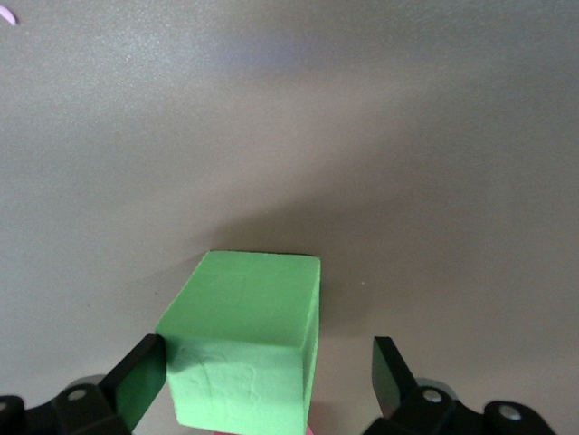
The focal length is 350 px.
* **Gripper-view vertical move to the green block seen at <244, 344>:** Up.
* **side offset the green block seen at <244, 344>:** Left 0.7 centimetres.
